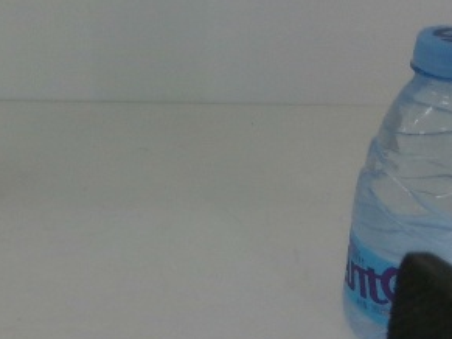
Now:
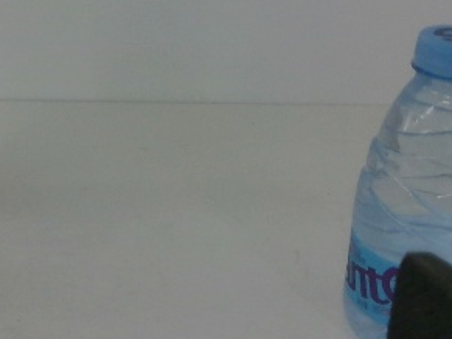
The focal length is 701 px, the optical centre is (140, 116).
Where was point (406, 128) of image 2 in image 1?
[405, 128]
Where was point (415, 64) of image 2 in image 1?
[414, 65]
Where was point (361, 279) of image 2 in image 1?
[360, 279]
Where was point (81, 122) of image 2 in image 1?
[81, 122]
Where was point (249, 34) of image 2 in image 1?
[248, 35]
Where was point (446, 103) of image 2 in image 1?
[445, 103]
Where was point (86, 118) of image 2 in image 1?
[86, 118]
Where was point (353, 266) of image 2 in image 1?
[352, 266]
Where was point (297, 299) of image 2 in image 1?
[296, 299]
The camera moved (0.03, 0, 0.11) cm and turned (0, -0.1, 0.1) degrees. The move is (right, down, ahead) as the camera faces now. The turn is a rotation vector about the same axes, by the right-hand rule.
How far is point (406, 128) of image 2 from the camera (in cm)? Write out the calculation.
In image 1: (405, 128)
Lens distortion: small
With the camera's turn undone = (405, 128) rotated by (0, 0.1, -0.1) degrees = (406, 128)
Disparity in x = 406 - 406 = 0 px, too small to triangulate
Depth by eye ≈ 31.1 cm
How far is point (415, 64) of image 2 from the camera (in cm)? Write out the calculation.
In image 1: (414, 65)
Lens distortion: small
With the camera's turn undone = (414, 65) rotated by (0, 0.1, -0.1) degrees = (415, 64)
Disparity in x = 415 - 415 = 0 px, too small to triangulate
Depth by eye ≈ 30.7 cm
